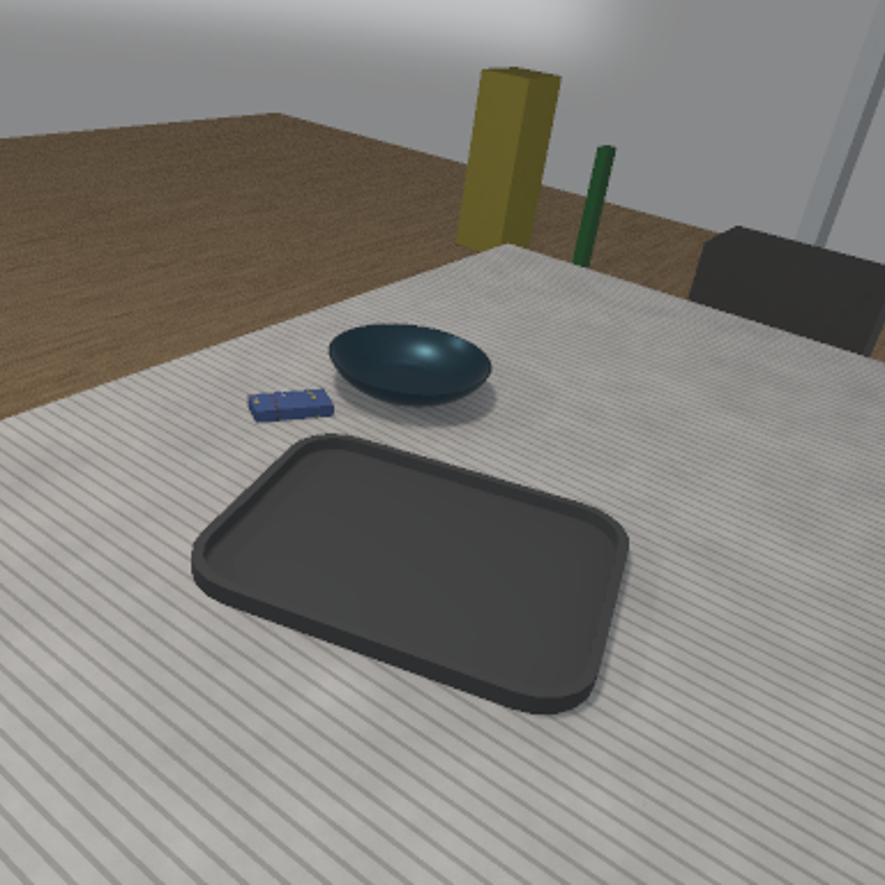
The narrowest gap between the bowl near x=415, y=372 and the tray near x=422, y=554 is 2.3 inches.
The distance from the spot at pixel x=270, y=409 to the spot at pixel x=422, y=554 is 8.5 inches.
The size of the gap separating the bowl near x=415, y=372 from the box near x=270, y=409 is 0.8 inches.
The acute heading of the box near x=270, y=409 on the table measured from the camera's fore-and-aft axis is 62 degrees.
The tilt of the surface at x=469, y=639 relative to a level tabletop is 0 degrees.
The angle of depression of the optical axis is 30 degrees.
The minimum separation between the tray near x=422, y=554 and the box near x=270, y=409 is 2.0 inches.
